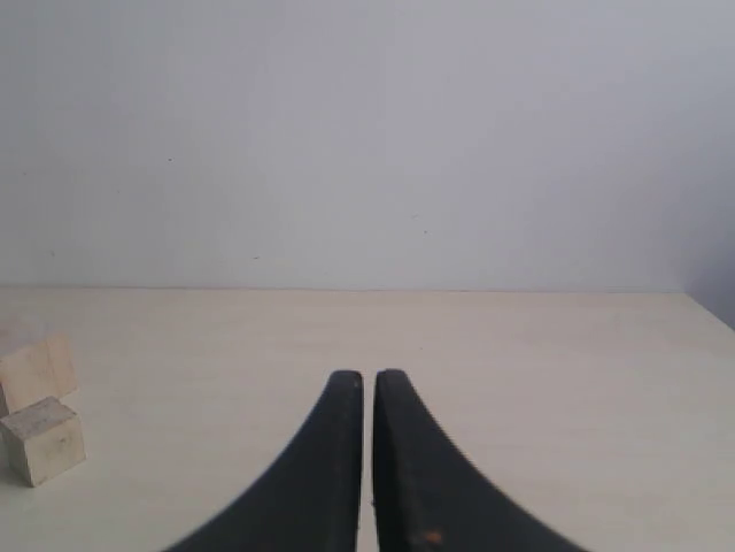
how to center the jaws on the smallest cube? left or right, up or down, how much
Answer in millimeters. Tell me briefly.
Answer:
Needs 221 millimetres left and 192 millimetres down to point at the smallest cube.
